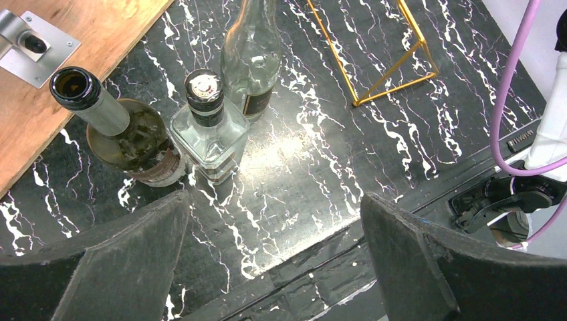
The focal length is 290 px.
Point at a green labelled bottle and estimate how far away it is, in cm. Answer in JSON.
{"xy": [130, 144], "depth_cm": 27.6}
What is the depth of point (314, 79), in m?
0.543
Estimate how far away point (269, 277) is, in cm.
46.3
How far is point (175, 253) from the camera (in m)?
0.133
